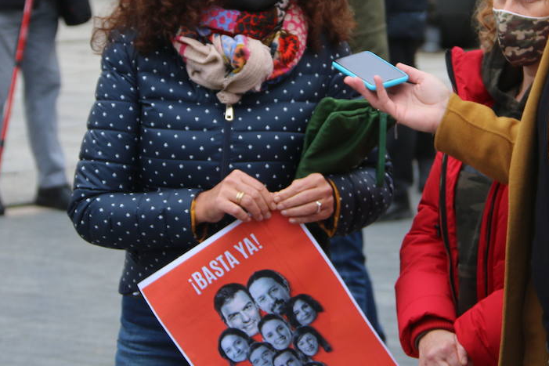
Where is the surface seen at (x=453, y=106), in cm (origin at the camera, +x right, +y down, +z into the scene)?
(37, -16, 540)

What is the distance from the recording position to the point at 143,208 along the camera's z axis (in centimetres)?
583

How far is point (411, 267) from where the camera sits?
5983 millimetres

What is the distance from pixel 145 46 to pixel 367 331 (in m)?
0.82

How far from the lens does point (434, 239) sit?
19.7 feet

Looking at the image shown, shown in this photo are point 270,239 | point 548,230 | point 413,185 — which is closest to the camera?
point 548,230

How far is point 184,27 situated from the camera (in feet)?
19.5

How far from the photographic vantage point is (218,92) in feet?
19.5

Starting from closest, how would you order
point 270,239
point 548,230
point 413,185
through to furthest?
point 548,230 → point 270,239 → point 413,185

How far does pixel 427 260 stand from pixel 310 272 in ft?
0.86

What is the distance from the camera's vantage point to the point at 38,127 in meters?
14.4

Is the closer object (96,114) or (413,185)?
(96,114)

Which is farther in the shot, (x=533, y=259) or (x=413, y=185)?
(x=413, y=185)

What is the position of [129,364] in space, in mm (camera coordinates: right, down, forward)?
(-329, 411, 6050)

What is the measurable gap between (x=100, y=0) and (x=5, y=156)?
33.8 ft

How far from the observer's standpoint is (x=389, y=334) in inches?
426

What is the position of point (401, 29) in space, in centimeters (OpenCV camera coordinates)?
(65, -79, 1364)

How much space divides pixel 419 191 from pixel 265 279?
9212 millimetres

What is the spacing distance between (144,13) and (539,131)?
4.14 feet

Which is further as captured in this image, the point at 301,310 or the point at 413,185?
the point at 413,185

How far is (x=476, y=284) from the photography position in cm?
585

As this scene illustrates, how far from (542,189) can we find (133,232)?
46.0 inches

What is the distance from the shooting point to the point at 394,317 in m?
11.2
